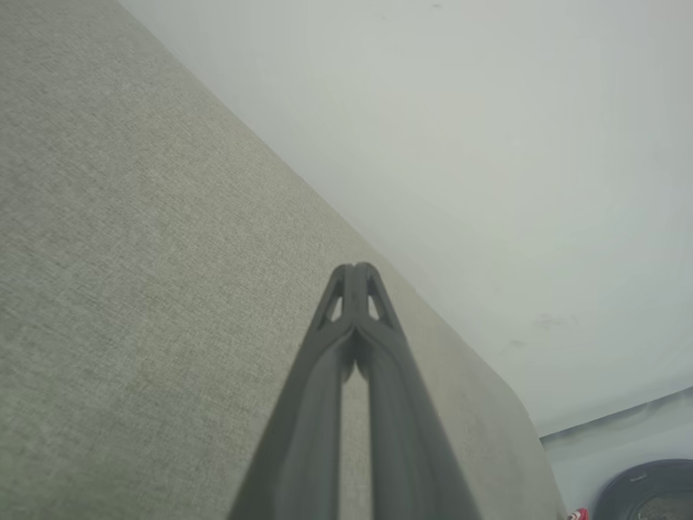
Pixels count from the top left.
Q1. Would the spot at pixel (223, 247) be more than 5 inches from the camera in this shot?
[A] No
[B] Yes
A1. [B]

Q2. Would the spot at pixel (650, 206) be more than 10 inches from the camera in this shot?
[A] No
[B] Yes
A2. [B]

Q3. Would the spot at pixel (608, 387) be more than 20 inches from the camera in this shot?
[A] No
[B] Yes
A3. [B]

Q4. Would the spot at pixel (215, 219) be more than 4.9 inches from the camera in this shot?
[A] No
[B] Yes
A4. [B]

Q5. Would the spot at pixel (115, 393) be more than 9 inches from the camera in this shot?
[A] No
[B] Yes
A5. [A]

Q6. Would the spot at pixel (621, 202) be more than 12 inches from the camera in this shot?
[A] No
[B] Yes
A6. [B]

